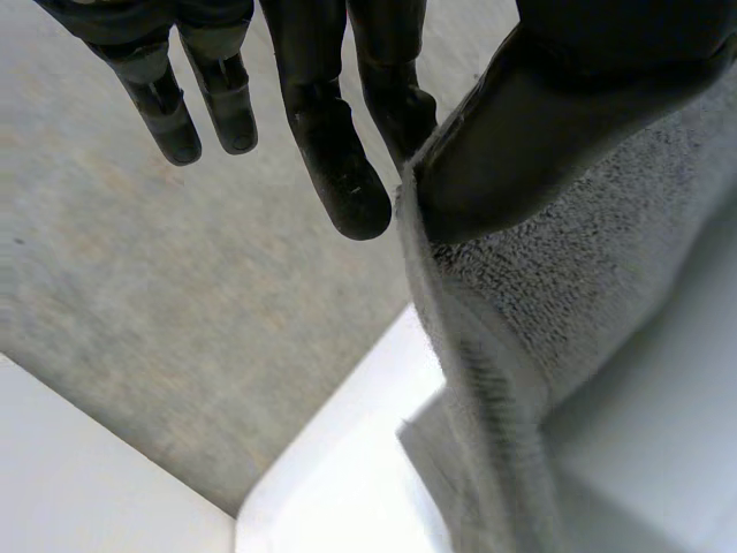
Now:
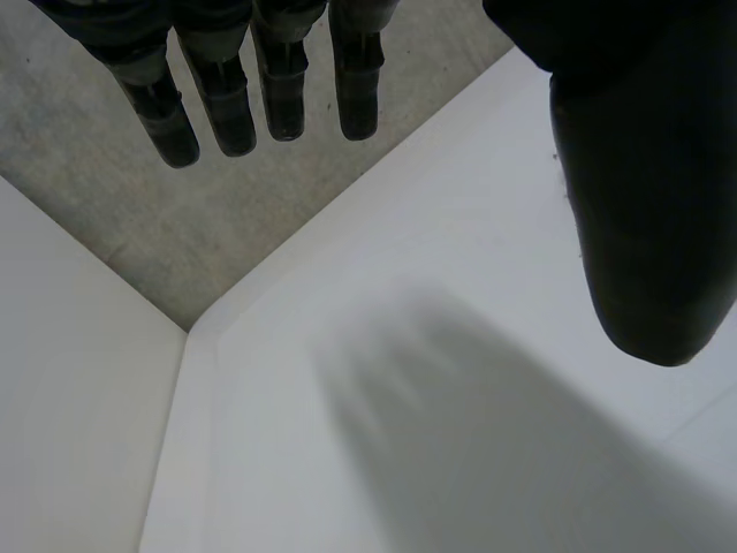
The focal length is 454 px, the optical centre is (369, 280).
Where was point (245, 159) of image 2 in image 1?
[273, 349]
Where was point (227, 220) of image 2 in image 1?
[262, 404]
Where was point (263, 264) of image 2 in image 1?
[298, 440]
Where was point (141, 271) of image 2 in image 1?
[188, 464]
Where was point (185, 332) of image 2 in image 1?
[233, 518]
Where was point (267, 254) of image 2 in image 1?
[300, 428]
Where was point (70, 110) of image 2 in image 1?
[126, 335]
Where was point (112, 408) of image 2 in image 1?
out of view
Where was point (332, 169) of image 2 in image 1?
[348, 344]
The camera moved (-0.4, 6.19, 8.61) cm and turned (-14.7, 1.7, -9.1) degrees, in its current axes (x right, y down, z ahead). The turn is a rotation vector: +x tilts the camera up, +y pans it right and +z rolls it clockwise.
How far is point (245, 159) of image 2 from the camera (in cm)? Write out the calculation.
Match in image 1: (273, 349)
Lens distortion: small
Corrected for the turn = (273, 349) rotated by (14.7, -1.7, 9.1) degrees = (258, 215)
Disparity in y = 215 - 159 = 56 px
Pixels from centre = 215 - 280 = -65 px
Depth = (focal length * move down - pixels from centre * move ahead) / disparity = (454 * 6.19 - (-65) * 8.61) / 56 = (2810.26 - (-559.65)) / 56 = 3369.91 / 56 = 60.2 cm
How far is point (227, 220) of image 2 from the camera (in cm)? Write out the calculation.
Match in image 1: (262, 404)
Lens distortion: small
Corrected for the turn = (262, 404) rotated by (14.7, -1.7, 9.1) degrees = (242, 267)
Disparity in y = 267 - 220 = 47 px
Pixels from centre = 267 - 280 = -13 px
Depth = (focal length * move down - pixels from centre * move ahead) / disparity = (454 * 6.19 - (-13) * 8.61) / 47 = (2810.26 - (-111.93)) / 47 = 2922.19 / 47 = 62.2 cm
